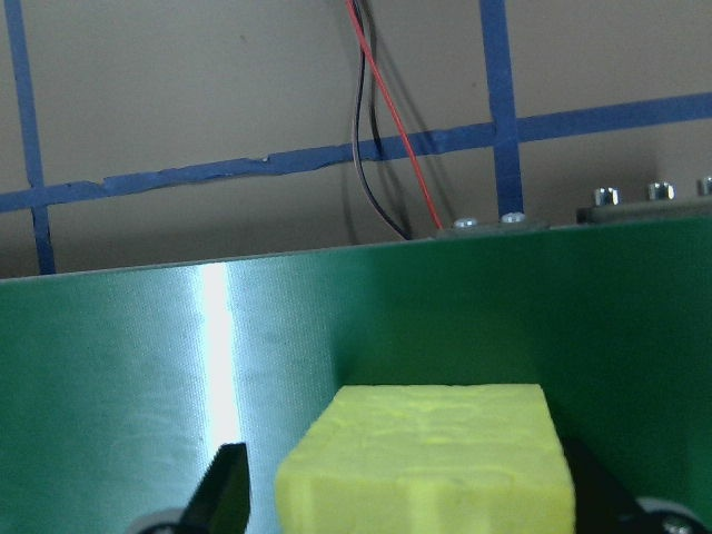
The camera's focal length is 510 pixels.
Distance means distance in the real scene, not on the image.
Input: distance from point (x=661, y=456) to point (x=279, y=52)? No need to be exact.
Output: approx. 21 centimeters
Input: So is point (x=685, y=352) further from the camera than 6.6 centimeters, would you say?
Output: yes
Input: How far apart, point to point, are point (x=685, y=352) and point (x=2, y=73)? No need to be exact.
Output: approx. 33 centimeters
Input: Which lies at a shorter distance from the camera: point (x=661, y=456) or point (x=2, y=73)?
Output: point (x=661, y=456)
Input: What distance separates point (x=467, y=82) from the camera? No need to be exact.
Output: approx. 22 centimeters
